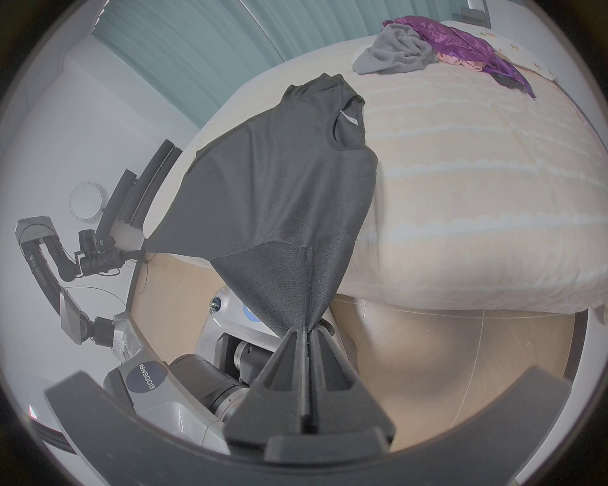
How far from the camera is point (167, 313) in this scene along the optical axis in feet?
3.297

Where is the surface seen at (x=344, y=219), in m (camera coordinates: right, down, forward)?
(0.039, -0.023, 0.153)

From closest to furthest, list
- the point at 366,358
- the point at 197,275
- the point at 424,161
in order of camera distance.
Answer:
the point at 424,161 < the point at 366,358 < the point at 197,275

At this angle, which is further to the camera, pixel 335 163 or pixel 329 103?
pixel 329 103

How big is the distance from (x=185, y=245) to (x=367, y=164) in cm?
36.4

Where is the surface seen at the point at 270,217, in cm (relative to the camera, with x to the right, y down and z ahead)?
(-4.2, -3.2, 20.6)

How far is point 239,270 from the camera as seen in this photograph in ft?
0.575

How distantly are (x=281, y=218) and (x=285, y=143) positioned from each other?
0.539 ft

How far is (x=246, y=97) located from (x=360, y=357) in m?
1.215

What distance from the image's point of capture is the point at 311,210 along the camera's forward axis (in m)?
0.178

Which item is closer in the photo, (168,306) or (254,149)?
(254,149)

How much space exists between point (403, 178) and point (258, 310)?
204mm

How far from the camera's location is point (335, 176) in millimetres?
183

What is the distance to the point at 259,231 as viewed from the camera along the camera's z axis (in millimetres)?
207

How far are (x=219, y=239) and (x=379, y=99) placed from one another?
0.381 m

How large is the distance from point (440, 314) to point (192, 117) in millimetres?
3135

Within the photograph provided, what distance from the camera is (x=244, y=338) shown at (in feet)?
1.210

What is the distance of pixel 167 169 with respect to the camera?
165.1 cm

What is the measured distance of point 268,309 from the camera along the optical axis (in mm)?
126

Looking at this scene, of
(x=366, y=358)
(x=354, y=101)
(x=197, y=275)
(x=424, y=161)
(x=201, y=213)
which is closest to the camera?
(x=424, y=161)

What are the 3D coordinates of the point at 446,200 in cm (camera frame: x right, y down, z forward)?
(14.5, -4.3, 13.1)

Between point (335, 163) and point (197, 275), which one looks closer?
point (335, 163)

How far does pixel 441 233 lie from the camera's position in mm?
126
